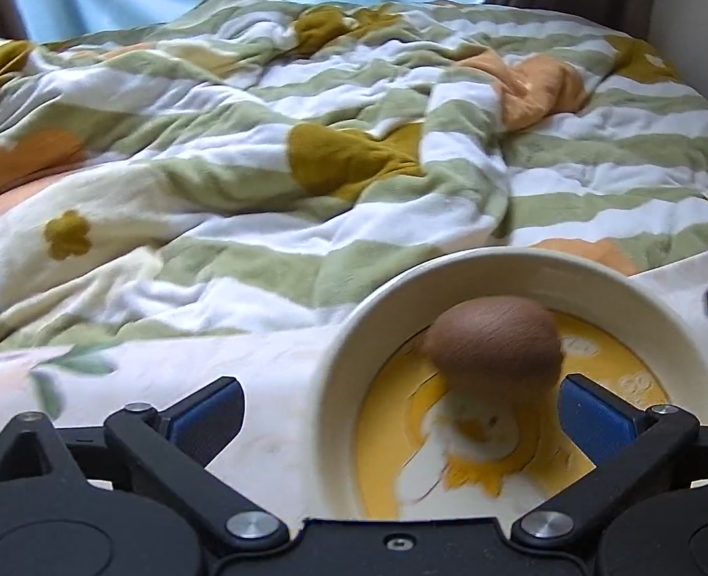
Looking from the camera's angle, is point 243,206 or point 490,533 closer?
point 490,533

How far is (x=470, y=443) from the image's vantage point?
0.210m

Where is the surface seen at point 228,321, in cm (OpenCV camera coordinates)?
(-11.8, 3.1, 45.9)

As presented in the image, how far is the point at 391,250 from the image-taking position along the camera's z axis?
459mm

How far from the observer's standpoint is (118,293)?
0.512 m

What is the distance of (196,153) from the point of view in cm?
59.7

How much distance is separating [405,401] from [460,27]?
0.896 m

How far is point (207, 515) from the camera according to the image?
66 mm

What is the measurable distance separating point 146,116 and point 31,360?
521mm

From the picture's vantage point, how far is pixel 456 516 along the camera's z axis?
0.620 ft

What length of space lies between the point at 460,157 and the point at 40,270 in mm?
509

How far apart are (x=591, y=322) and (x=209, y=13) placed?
100.7cm

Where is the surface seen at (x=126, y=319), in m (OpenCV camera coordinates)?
(-0.244, 0.035, 0.497)

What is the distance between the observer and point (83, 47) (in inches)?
35.09

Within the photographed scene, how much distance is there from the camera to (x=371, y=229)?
19.00 inches

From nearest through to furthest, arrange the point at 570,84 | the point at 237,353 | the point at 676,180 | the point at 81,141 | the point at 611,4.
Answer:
the point at 237,353
the point at 676,180
the point at 81,141
the point at 570,84
the point at 611,4

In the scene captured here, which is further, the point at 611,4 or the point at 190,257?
the point at 611,4

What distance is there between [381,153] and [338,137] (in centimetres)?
5.6

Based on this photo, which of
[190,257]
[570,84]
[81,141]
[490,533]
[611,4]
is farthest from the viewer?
[611,4]

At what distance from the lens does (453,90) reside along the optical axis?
0.637 meters

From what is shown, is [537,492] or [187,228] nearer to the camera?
[537,492]

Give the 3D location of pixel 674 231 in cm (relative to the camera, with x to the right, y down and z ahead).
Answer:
(35.3, -6.1, 46.9)

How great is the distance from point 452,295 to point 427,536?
0.187 metres
